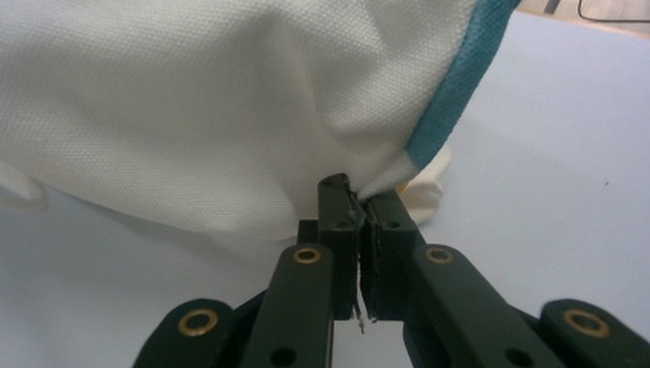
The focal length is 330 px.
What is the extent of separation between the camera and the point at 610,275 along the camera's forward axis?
15.9cm

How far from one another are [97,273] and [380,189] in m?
0.155

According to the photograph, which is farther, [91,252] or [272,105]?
[91,252]

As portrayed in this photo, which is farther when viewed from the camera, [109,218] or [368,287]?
[109,218]

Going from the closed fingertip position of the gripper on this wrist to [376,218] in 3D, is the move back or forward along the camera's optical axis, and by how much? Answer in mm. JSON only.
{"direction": "back", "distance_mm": 28}

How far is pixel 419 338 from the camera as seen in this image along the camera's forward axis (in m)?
0.069

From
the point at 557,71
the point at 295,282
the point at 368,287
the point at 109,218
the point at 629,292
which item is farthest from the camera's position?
the point at 557,71

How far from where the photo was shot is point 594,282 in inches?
6.19

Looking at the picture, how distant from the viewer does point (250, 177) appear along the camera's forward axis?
0.373 ft

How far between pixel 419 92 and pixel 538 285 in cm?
13.0

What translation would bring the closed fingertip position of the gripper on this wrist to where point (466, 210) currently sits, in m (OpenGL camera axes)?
(0.070, -0.009, -0.071)

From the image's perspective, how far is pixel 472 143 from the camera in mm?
216

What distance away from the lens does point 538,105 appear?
9.39 inches

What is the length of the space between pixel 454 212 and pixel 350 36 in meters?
0.133

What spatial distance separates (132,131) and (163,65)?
0.074ft

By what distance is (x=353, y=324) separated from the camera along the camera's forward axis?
0.490ft

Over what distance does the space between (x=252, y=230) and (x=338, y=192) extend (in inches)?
1.79

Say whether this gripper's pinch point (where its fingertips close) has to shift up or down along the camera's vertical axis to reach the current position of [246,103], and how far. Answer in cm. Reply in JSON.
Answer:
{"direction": "up", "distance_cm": 3.0}

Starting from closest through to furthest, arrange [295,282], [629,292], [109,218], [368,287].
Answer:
[295,282], [368,287], [629,292], [109,218]

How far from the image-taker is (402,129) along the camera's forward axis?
87mm

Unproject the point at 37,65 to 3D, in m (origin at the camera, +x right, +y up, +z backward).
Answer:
(-0.072, 0.030, -0.083)

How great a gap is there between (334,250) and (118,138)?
2.90 inches

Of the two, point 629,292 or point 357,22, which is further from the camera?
point 629,292

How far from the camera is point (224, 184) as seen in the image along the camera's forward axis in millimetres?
115

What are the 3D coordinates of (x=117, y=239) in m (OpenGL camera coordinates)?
(-0.112, -0.030, -0.178)

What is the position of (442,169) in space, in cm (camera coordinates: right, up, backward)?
(6.3, 0.8, -17.8)

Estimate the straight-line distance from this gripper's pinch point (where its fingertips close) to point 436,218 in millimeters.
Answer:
87
